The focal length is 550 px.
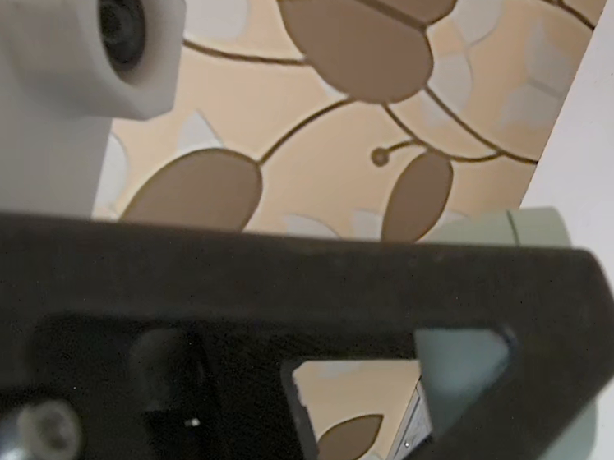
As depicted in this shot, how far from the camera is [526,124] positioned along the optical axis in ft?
1.692

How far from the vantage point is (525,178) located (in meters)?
0.535

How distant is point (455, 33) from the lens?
1.600 ft

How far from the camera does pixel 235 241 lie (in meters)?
0.073

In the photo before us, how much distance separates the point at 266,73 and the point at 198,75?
0.052 m

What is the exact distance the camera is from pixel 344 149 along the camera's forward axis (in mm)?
525

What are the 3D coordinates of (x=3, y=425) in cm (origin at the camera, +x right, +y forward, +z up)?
(-2.8, 6.5, -1.8)

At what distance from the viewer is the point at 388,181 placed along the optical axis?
0.536 meters

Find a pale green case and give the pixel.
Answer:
(538, 226)

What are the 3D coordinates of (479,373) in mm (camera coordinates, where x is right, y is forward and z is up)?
(24, 74, -19)

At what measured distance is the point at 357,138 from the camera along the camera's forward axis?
20.53 inches

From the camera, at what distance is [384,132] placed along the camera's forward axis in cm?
51.9
